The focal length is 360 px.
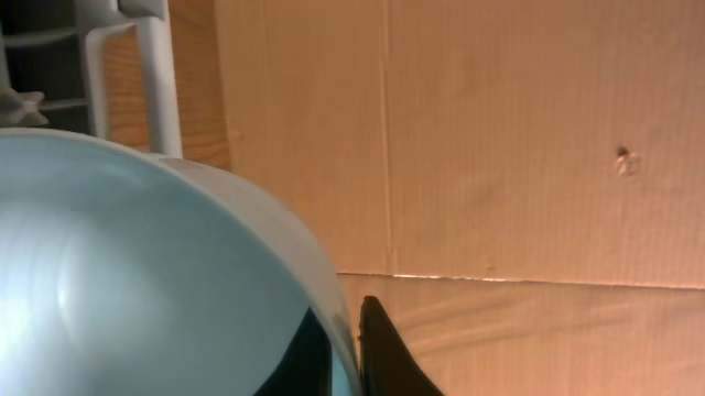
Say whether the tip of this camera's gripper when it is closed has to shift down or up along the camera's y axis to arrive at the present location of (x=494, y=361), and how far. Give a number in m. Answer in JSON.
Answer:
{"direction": "down", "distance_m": 0.124}

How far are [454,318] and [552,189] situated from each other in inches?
5.85

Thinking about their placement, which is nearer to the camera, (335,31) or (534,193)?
(534,193)

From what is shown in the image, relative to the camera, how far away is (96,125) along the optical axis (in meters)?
0.166

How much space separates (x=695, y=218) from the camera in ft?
0.910

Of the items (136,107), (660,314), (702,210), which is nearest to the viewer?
(136,107)

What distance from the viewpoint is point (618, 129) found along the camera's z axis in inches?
11.05

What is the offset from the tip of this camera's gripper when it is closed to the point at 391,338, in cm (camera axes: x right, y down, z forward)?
(0.9, -0.6, -2.2)

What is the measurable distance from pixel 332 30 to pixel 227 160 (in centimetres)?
16.6

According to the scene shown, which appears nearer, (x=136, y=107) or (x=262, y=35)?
(x=136, y=107)

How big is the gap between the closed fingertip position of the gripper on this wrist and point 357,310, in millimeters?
287

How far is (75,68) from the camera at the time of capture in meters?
0.165

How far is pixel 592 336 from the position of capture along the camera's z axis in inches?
12.35

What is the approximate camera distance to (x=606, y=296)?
30.5 cm

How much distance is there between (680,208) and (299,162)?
12.75 inches

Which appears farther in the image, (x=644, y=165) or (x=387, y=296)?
(x=387, y=296)

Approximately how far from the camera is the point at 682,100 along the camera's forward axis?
26.6 cm

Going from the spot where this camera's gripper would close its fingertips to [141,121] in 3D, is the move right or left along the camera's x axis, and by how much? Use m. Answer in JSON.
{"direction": "left", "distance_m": 0.098}

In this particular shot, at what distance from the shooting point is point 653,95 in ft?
0.887

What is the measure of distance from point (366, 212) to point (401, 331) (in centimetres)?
12.6

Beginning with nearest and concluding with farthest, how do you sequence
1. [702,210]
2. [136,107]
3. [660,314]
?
[136,107], [702,210], [660,314]

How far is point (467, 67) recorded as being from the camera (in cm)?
30.4

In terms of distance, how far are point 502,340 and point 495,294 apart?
47 millimetres

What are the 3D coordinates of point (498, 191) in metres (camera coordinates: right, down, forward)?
(0.131, -0.004, 0.314)

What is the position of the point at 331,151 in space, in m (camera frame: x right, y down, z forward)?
(-0.018, -0.044, 0.349)

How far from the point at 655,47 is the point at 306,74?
0.281 m

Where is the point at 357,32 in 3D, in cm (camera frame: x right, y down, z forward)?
(0.8, -14.9, 32.4)
